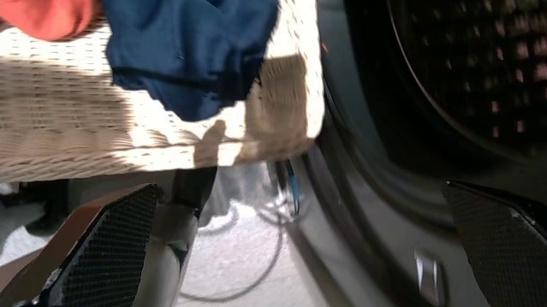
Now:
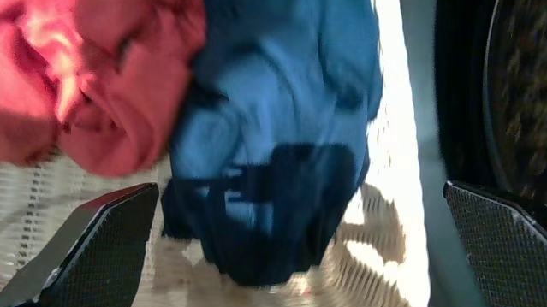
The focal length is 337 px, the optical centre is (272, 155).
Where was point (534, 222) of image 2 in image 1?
on the gripper
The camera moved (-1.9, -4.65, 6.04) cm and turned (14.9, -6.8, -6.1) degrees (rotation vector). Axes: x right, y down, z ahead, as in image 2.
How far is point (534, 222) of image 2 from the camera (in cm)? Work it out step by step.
Match in image 1: it moves with the camera, so can't triangulate
Depth ≈ 7.2 cm
